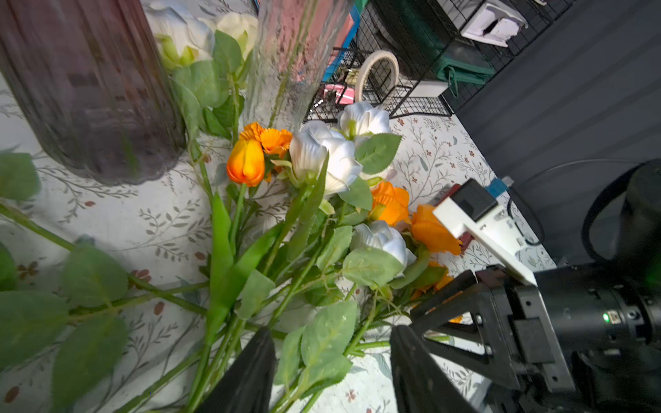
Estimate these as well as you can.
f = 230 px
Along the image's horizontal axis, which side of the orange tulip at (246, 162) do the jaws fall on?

right

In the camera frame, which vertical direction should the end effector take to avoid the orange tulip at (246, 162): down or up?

down

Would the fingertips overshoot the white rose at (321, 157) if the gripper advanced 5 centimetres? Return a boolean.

false

